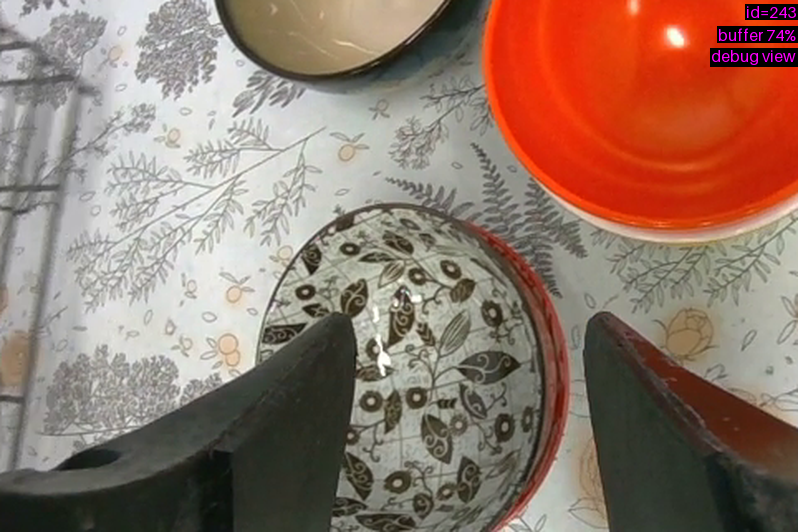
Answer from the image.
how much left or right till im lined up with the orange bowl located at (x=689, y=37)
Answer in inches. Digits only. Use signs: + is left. -2.8
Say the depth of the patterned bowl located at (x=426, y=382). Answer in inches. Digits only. 11.1
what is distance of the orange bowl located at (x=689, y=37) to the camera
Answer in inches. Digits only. 9.0
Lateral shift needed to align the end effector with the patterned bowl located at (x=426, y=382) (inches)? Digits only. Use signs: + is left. 0.7
